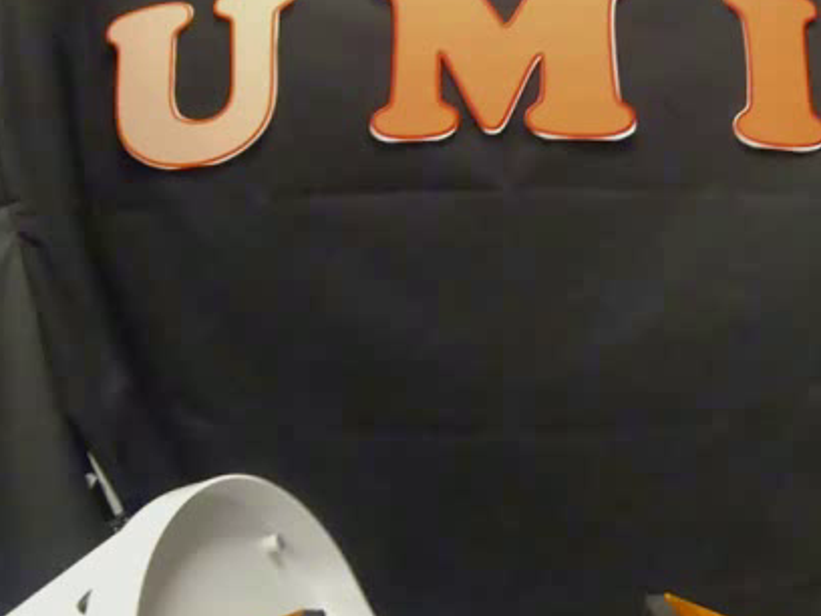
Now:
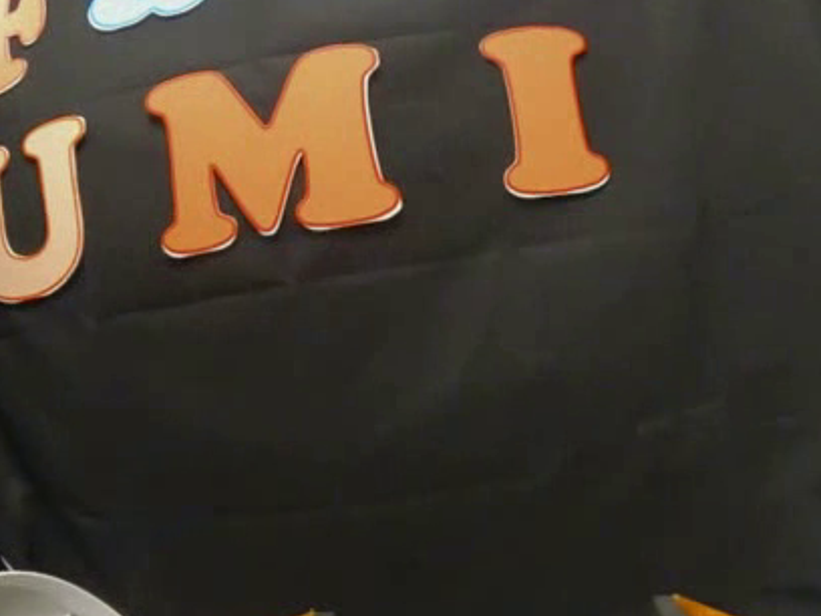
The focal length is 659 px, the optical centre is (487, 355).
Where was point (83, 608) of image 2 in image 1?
[289, 529]
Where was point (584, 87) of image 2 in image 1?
[813, 52]
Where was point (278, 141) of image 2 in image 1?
[516, 42]
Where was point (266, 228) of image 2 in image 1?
[491, 126]
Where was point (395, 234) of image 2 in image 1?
[620, 157]
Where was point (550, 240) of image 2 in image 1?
[765, 191]
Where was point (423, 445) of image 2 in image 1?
[610, 379]
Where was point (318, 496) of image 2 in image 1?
[486, 419]
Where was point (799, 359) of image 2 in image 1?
out of view
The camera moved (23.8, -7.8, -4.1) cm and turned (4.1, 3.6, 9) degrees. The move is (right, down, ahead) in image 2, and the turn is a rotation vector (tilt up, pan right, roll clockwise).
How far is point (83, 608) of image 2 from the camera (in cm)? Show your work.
Same point in image 1: (289, 529)
Lens distortion: too large to triangulate
Depth by eye ≈ 53.8 cm
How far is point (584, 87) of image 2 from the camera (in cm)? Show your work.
Same point in image 1: (813, 52)
Lens distortion: too large to triangulate
Depth by eye ≈ 104.7 cm
